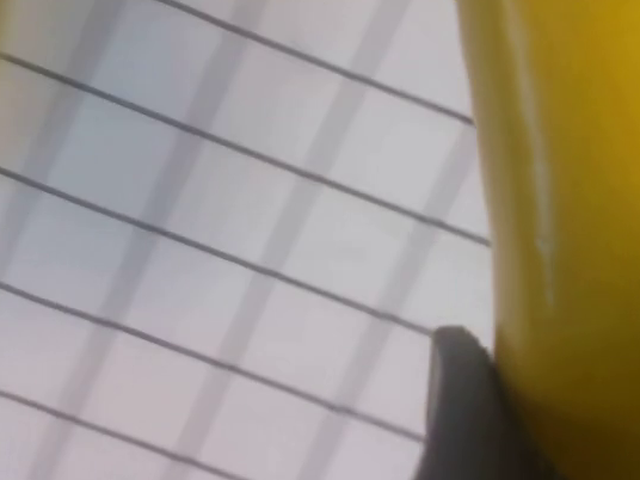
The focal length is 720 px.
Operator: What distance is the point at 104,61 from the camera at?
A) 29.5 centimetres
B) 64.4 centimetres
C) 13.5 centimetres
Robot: A) 29.5 centimetres
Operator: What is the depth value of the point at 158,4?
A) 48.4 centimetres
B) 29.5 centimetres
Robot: B) 29.5 centimetres
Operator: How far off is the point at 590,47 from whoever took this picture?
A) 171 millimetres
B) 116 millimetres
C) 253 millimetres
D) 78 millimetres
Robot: D) 78 millimetres
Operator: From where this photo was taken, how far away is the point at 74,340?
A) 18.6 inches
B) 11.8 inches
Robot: B) 11.8 inches
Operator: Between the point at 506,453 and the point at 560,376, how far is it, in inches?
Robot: 0.5 inches
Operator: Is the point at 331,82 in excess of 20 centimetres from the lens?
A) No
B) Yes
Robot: B) Yes
